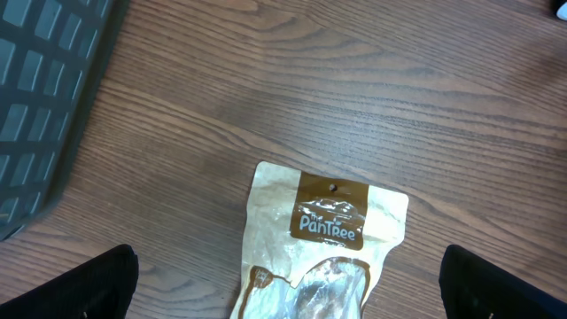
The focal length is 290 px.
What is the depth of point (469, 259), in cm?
8.1
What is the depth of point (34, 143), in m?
0.214
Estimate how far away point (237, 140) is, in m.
0.288
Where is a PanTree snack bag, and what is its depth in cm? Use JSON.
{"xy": [325, 222], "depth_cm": 26.8}
